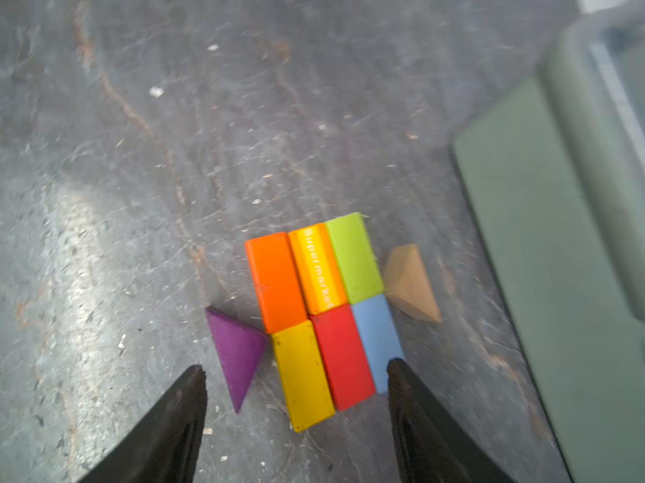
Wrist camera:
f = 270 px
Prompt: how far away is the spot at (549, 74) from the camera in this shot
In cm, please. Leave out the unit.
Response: 19.4

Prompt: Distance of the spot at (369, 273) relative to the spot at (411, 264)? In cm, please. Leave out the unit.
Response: 3.2

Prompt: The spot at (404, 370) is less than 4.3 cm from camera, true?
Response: No

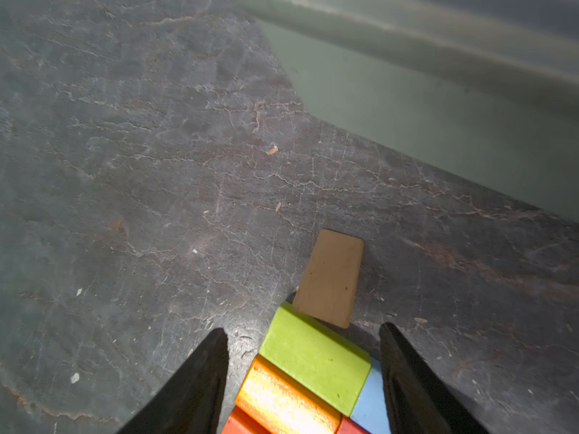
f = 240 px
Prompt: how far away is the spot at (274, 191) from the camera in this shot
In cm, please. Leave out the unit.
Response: 17.2

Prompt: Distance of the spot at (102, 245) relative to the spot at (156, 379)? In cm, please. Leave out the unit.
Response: 10.6

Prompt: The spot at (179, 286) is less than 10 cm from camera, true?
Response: No

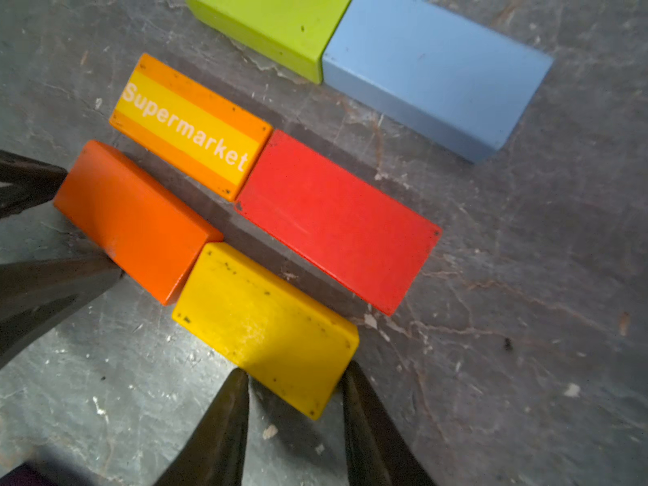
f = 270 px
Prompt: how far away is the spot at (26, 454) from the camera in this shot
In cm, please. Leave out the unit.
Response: 10.8

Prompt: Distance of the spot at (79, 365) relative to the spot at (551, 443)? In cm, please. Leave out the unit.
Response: 17.5

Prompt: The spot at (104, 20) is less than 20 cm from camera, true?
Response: Yes

